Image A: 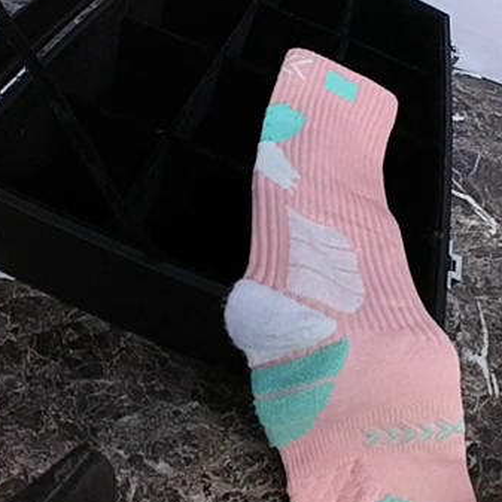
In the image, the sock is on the right.
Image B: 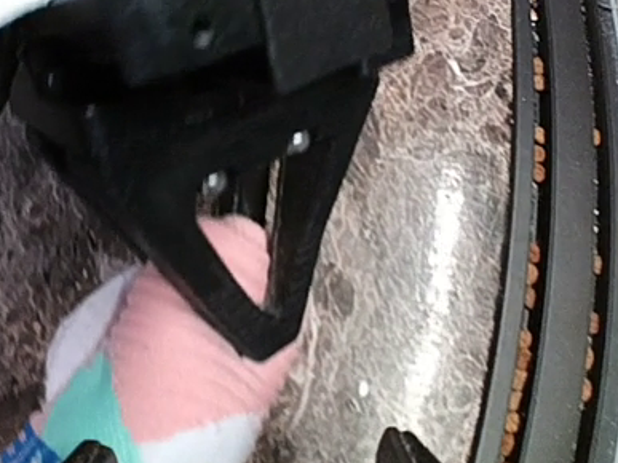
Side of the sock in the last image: left.
